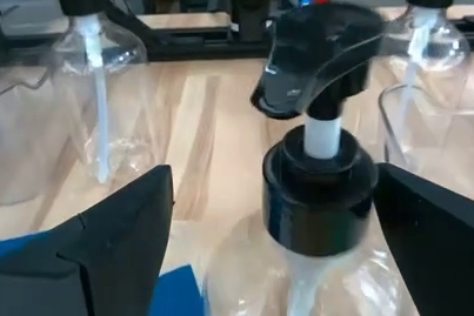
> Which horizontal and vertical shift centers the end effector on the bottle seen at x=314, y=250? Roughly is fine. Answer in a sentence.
That's 1 cm to the right and 1 cm down.
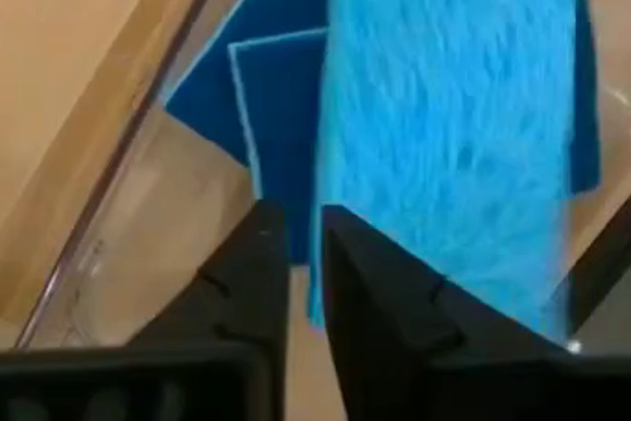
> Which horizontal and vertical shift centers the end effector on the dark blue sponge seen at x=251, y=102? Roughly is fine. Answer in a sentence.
That's 1 cm to the left and 0 cm up.
